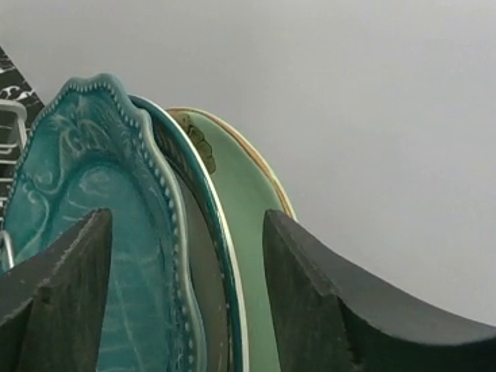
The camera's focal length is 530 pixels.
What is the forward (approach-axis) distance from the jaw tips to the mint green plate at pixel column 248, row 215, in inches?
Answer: 1.0 in
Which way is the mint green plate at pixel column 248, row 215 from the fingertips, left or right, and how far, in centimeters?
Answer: 2.2 cm right
